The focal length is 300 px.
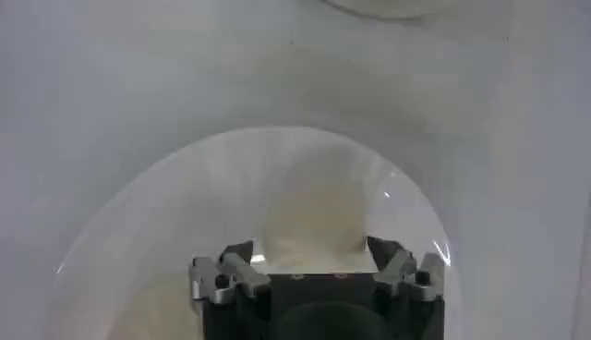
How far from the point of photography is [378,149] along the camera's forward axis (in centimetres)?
26.1

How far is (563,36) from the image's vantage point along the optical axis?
32.3 centimetres

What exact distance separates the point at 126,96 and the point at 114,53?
31 millimetres

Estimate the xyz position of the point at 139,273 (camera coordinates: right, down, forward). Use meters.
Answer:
(-0.108, 0.068, 0.203)

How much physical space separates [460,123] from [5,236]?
0.36 m

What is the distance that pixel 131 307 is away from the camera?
0.20m

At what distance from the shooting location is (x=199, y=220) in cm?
21.4

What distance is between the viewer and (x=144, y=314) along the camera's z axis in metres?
0.21

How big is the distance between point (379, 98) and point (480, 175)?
13.0cm

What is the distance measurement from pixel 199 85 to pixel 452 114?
228 millimetres

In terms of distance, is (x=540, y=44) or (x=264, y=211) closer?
(x=264, y=211)

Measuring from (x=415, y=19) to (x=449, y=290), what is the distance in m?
0.24

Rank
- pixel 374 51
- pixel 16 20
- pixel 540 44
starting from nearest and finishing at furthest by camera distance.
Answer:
pixel 16 20
pixel 374 51
pixel 540 44

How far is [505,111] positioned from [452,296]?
19.0cm

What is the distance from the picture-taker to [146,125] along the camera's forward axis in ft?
0.69

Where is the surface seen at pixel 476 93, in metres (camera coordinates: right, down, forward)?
(0.174, -0.078, 0.291)

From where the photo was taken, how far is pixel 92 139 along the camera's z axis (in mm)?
203

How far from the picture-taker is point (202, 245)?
0.22 m

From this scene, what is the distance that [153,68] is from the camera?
0.699 ft

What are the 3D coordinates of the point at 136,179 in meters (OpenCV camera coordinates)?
(-0.104, 0.003, 0.193)

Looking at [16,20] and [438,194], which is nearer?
[16,20]

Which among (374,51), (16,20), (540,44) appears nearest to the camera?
(16,20)

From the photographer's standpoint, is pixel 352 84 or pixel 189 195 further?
pixel 352 84
